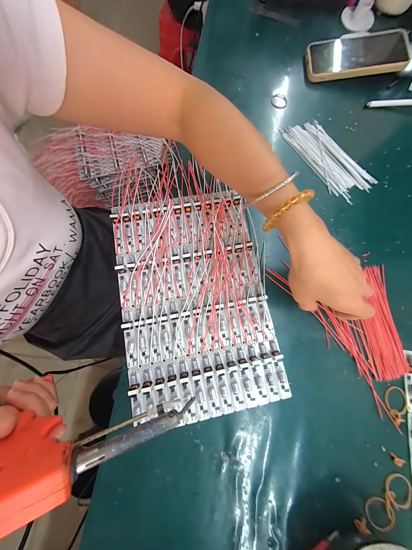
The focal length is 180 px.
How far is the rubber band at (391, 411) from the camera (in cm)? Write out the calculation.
Edge pixels: (391, 385), (398, 427)
Real size ≈ 5.5 cm
Size in the image = √((398 - 391)² + (427 - 385)²) = 43 px
Distance from the camera = focal length × real size / size in the image = 180 × 5.5 / 43 = 23.0 cm
